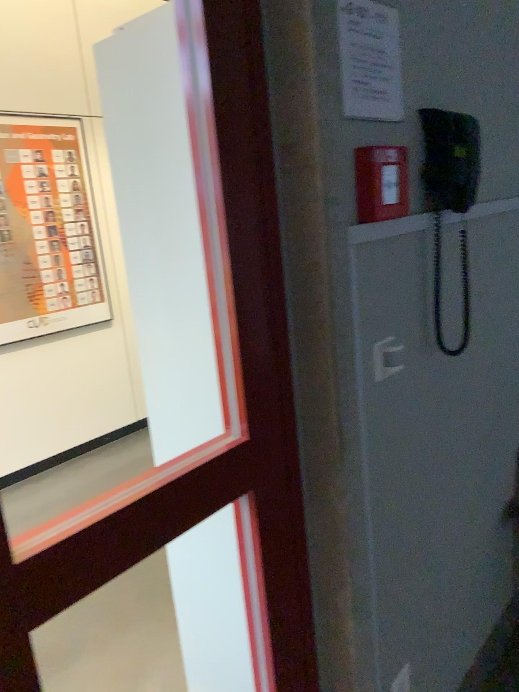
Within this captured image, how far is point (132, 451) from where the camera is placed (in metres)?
3.83

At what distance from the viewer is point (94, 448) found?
3844mm

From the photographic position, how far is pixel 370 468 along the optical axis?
3.82 feet

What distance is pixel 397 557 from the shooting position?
1.35 metres

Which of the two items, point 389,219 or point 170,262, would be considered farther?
point 170,262

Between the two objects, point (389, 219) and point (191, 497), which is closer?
point (191, 497)

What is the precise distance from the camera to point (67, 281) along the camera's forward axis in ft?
11.9

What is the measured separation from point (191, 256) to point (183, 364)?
292 mm

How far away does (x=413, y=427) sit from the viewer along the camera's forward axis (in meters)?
1.33

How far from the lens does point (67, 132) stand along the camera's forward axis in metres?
3.56

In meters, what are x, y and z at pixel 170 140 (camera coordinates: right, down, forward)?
(-0.19, -0.43, 1.26)

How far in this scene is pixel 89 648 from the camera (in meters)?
2.05

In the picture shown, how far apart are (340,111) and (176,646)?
6.01ft

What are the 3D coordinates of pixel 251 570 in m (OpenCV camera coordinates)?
(-0.01, 0.42, 1.03)

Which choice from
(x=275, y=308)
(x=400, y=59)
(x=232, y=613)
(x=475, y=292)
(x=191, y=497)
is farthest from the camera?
(x=232, y=613)

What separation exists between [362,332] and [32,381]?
292 cm

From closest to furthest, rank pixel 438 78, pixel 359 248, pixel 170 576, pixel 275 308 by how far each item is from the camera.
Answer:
pixel 275 308 → pixel 359 248 → pixel 438 78 → pixel 170 576

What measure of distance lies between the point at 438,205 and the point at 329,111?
1.33 ft

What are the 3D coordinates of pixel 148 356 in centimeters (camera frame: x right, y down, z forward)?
(-29, 5, 151)

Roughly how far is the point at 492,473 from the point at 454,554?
0.27 m

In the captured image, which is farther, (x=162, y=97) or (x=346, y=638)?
(x=162, y=97)

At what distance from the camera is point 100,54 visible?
148 cm

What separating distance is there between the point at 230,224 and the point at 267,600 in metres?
0.67
